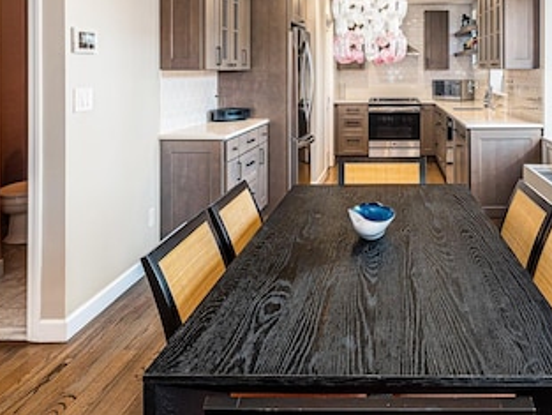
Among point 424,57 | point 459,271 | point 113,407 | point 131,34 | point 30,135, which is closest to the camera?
point 459,271

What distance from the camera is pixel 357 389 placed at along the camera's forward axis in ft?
4.06

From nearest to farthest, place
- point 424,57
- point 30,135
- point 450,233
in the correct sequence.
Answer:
point 450,233 → point 30,135 → point 424,57

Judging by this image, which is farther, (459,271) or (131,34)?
(131,34)

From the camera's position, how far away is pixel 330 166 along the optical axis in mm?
8709

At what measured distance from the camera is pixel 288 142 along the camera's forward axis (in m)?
5.91

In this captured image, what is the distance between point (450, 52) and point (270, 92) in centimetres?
432

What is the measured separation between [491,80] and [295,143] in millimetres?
2810

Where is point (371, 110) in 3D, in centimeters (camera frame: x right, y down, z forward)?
(140, -143, 907)

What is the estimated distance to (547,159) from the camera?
4.91 m

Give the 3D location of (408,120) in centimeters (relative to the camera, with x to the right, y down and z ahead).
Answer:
(194, -126, 898)

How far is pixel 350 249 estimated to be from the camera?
209 centimetres

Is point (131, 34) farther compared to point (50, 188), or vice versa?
point (131, 34)

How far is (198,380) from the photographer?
1.27 metres

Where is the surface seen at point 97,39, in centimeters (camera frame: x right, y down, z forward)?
(-98, -94, 363)

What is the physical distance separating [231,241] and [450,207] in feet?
3.16

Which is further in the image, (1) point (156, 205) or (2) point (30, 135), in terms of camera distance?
(1) point (156, 205)

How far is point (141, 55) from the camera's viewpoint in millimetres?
4288

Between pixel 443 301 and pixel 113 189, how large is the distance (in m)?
2.73

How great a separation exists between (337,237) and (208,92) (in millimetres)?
3793

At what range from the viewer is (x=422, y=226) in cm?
236

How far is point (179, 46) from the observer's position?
459 centimetres

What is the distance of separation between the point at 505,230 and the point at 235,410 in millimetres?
2026
